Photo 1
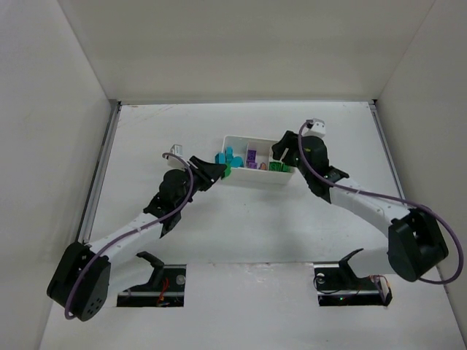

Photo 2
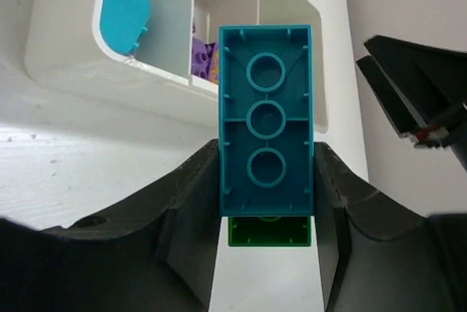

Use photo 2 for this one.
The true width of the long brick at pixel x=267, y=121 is 3.2 centimetres.
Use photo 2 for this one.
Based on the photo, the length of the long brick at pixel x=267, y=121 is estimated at 6.5 centimetres.
